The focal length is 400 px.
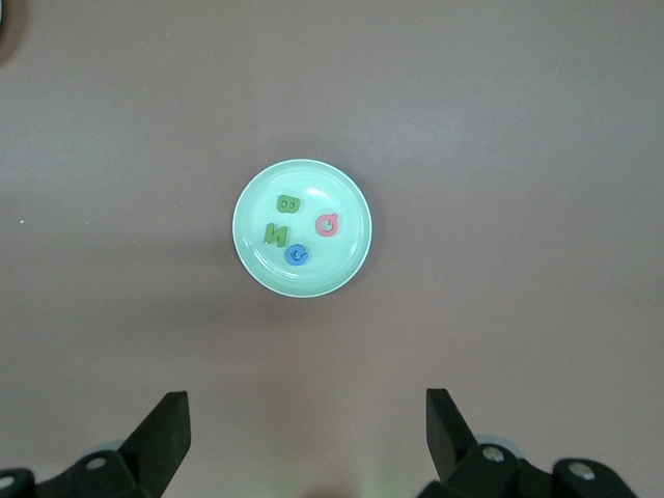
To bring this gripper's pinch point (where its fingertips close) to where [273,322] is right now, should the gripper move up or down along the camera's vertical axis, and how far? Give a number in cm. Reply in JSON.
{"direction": "down", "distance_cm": 5.1}

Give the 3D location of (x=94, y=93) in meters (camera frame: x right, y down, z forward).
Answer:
(-0.342, -0.224, 0.567)

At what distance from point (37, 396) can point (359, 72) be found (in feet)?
2.358

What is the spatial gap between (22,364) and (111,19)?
1.798ft

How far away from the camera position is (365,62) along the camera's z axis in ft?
1.822

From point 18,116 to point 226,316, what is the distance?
417 millimetres

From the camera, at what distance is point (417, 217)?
59.0 cm

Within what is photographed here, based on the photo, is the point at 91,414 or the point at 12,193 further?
the point at 91,414

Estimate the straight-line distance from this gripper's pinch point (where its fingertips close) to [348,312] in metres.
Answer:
0.454

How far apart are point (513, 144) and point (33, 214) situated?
2.344 feet

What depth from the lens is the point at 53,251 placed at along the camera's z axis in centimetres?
60.7

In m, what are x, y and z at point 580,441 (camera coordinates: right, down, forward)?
(0.400, 0.310, 0.645)

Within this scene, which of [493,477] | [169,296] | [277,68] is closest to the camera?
[493,477]

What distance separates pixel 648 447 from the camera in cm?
64.5

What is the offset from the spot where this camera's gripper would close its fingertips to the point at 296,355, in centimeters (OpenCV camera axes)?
(-4.9, 10.4, 46.5)

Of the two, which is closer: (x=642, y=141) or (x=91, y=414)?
(x=642, y=141)

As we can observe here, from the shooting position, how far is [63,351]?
2.083 feet

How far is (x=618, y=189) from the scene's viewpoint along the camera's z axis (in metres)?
0.578

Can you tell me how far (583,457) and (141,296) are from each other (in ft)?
2.476

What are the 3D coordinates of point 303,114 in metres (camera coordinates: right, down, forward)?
(-0.044, -0.193, 0.568)

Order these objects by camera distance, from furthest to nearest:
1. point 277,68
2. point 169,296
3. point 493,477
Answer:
point 169,296
point 277,68
point 493,477

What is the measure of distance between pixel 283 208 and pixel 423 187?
20.6 centimetres

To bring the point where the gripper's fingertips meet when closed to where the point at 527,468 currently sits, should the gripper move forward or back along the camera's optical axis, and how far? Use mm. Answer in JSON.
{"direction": "back", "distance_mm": 60}

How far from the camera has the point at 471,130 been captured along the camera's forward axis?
568 mm

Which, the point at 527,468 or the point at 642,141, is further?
the point at 642,141

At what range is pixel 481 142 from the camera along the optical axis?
570 millimetres

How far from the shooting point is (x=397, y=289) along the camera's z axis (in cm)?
60.9
